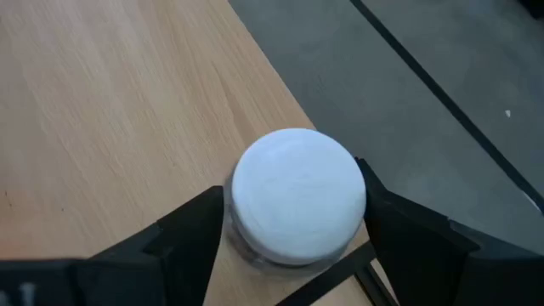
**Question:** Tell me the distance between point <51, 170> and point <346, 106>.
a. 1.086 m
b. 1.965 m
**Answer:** a. 1.086 m

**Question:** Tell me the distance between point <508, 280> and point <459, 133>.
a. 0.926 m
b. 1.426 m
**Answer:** b. 1.426 m

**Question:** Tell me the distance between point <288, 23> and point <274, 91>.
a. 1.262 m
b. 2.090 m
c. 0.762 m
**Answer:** a. 1.262 m

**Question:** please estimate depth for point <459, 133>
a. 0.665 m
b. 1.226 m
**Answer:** b. 1.226 m

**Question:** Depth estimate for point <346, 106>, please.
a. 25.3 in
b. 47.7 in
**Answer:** b. 47.7 in

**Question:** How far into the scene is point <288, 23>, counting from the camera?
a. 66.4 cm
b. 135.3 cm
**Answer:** b. 135.3 cm

